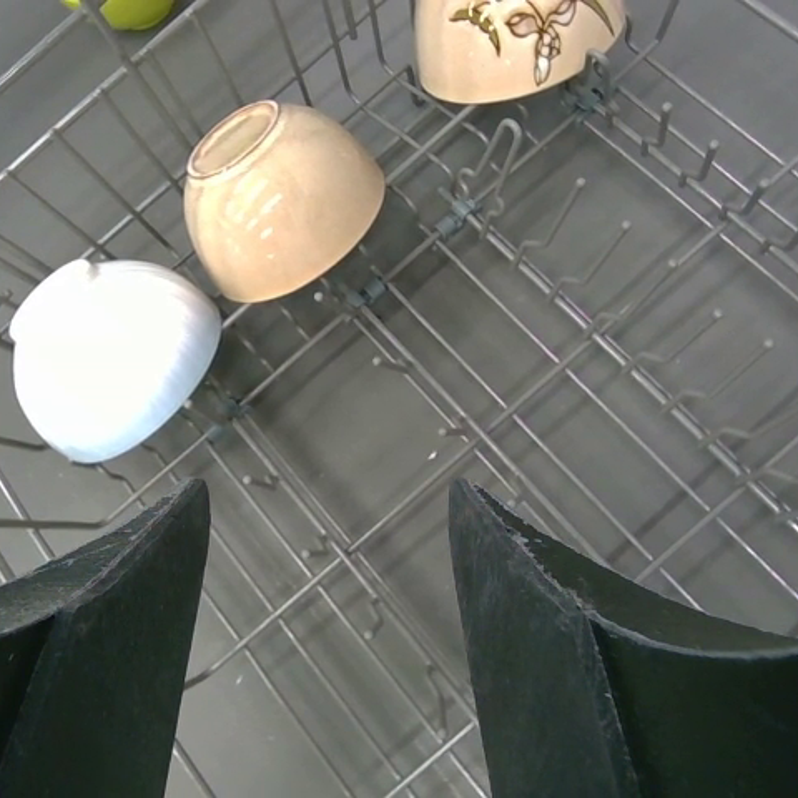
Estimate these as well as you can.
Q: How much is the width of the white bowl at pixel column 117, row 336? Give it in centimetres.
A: I'd estimate 10.7cm.
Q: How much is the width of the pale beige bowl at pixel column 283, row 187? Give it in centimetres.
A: I'd estimate 10.2cm.
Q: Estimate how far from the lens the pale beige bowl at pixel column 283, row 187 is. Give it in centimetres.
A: Looks like 31.8cm.
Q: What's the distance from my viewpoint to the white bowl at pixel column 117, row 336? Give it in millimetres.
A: 313mm.
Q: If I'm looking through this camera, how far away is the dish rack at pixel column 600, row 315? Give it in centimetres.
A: The depth is 38.8cm.
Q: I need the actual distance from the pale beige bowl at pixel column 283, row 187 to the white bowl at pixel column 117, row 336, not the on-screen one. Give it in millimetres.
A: Estimated: 109mm.
